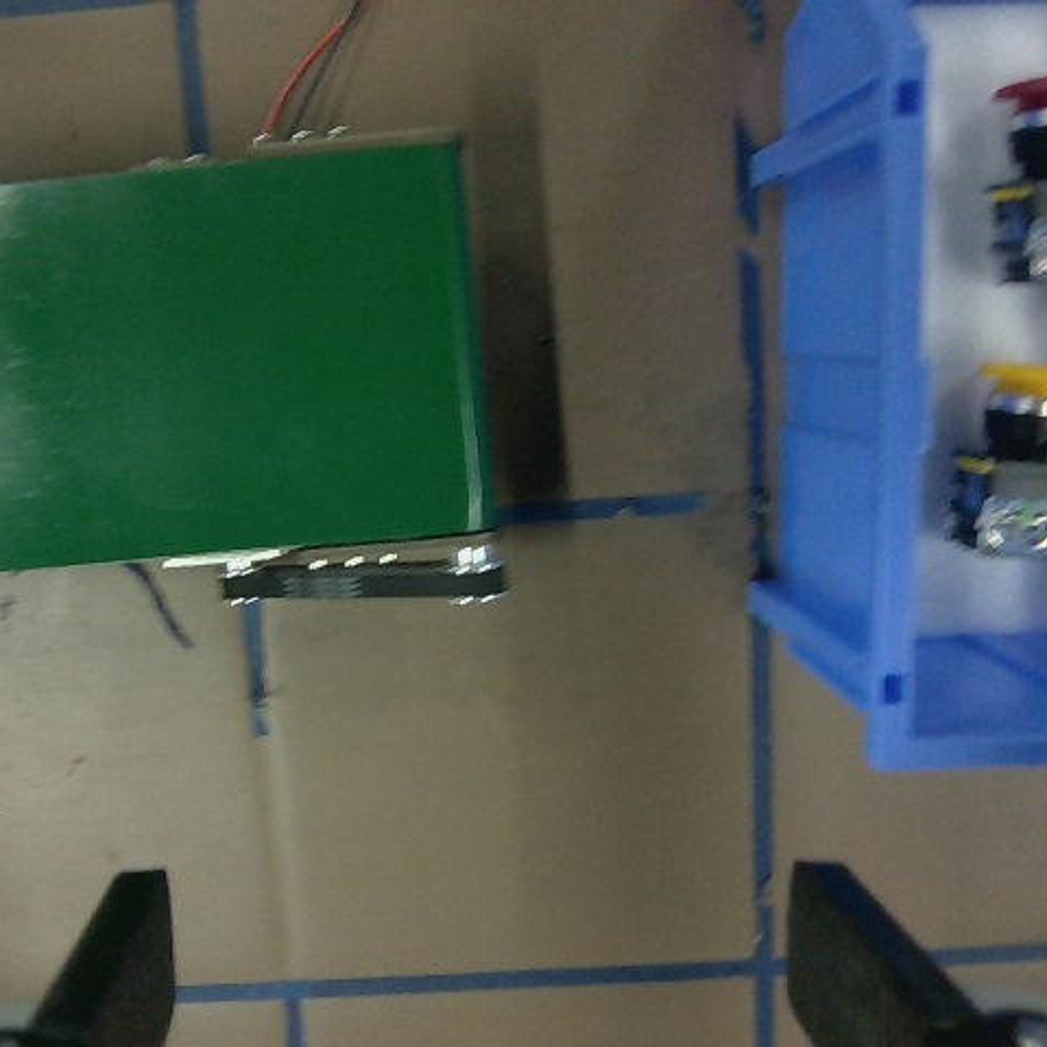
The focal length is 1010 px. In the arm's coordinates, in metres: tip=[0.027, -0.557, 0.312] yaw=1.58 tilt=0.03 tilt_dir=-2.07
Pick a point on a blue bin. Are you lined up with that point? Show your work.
Blue bin: pixel (958, 648)
Going straight down, the gripper lands at: (445, 606)
Gap right in the image ≈ 0.223 m
Gap up in the image ≈ -0.031 m
Image right, in the arm's axes = (cos(yaw), sin(yaw)) = (cos(1.58), sin(1.58)) = (-0.009, 1.000)
Image up, in the arm's axes = (-sin(yaw), cos(yaw)) = (-1.000, -0.009)
Move = gap right × image right + gap up × image up = 0.223 × (-0.009, 1.000) + (-0.031) × (-1.000, -0.009) = (0.029, 0.223) m
New position = tip + move = (0.027, -0.557) + (0.029, 0.223) = (0.056, -0.334) m
Length of the move = √(0.029² + 0.223²) = 0.225 m
Lined up (within 0.02 m)? 0.225 ≥ 0.02, so no
